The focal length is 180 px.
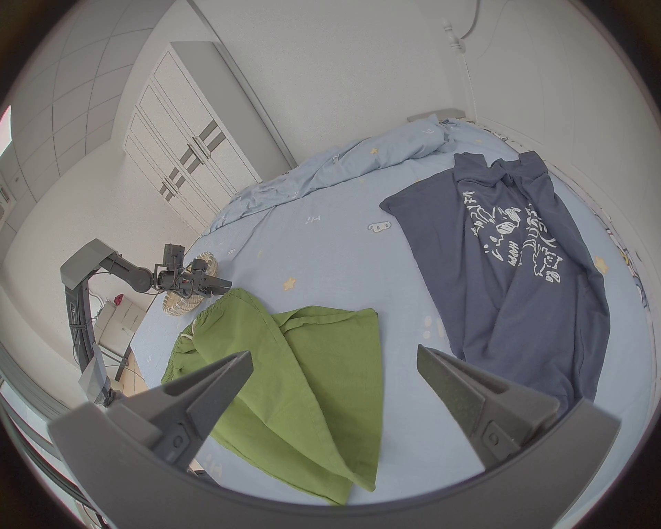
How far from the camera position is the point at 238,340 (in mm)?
296

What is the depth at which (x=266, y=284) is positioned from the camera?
0.425 m

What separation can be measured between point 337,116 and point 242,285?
1.559 m

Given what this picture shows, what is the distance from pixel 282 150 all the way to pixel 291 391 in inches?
76.14

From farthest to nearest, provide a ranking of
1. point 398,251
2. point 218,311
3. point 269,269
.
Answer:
point 269,269 → point 218,311 → point 398,251

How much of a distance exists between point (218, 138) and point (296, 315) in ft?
5.090

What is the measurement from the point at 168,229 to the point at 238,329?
119.59 inches

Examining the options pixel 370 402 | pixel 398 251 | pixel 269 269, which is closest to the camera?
pixel 370 402

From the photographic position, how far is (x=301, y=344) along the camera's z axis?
0.271 meters

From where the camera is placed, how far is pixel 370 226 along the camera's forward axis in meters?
0.401

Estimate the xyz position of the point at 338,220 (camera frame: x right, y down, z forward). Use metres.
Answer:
(0.024, -0.119, 0.475)

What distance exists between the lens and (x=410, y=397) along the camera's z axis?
16.7 centimetres

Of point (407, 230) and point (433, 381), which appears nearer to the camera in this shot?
point (433, 381)

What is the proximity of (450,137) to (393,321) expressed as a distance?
2.361 feet

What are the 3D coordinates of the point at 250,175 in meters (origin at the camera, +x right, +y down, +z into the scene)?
(-0.661, -0.748, 1.319)

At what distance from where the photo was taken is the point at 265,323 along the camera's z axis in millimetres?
306

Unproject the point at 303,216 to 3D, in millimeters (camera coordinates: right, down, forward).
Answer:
(-89, -165, 589)

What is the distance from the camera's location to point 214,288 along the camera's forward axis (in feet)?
1.402

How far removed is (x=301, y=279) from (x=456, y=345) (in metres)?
0.308

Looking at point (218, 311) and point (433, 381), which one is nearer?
point (433, 381)

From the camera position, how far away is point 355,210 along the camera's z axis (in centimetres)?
47.5

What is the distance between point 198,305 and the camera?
0.512m
